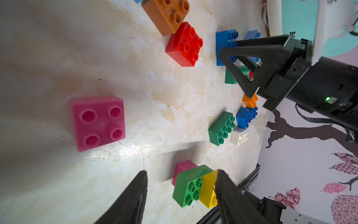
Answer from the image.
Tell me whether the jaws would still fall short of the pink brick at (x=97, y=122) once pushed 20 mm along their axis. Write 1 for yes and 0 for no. 0
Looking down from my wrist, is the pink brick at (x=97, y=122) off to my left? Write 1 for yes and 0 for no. 1
